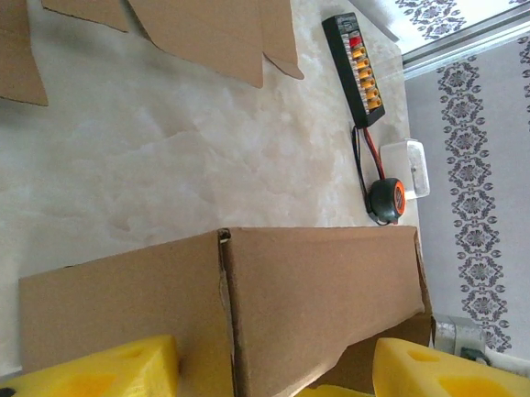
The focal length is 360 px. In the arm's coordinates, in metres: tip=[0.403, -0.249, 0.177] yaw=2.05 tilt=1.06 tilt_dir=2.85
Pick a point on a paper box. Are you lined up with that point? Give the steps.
Paper box: pixel (223, 36)
Where the gripper would land if lowered vertically: (276, 354)
Error right in the image ≈ 0.101 m (measured parallel to the ground, though from here the point appears left of the landing spot)
Error up in the image ≈ 0.237 m
Image right, in the arm's axes = (cos(yaw), sin(yaw)) = (cos(2.05), sin(2.05)) = (-0.461, 0.887)
Image up, in the arm's axes = (-sin(yaw), cos(yaw)) = (-0.887, -0.461)
Move = error right × image right + error up × image up = 0.101 × (-0.461, 0.887) + 0.237 × (-0.887, -0.461) = (-0.257, -0.020) m
Goal = tip + move = (0.403, -0.249) + (-0.257, -0.020) = (0.146, -0.269) m
Length of the move = √((-0.257)² + (-0.020)²) = 0.258 m
Lined up (within 0.02 m)? 0.258 ≥ 0.02, so no
